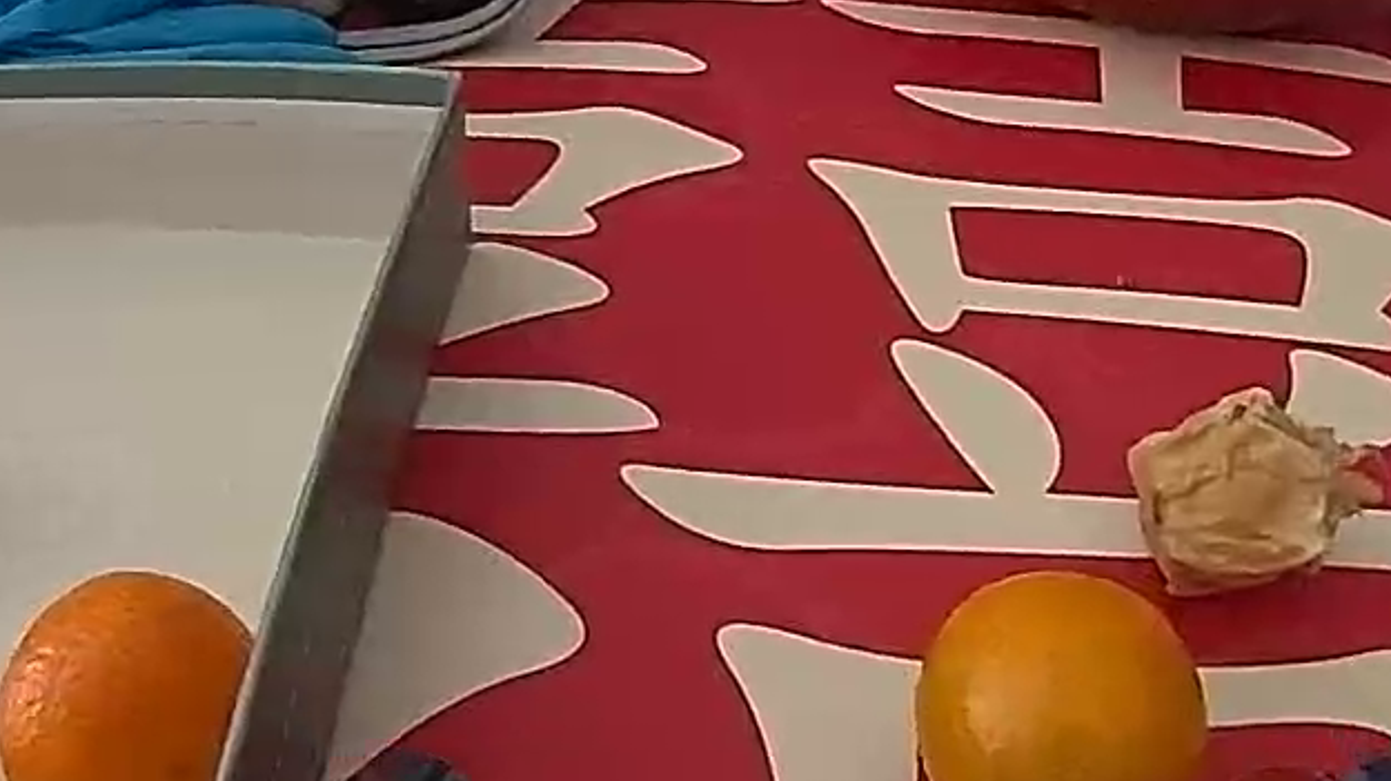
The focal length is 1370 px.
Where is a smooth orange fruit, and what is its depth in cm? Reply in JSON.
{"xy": [1060, 722], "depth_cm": 14.6}
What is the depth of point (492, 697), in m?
0.17
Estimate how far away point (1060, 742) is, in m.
0.15
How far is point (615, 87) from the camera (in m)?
0.28
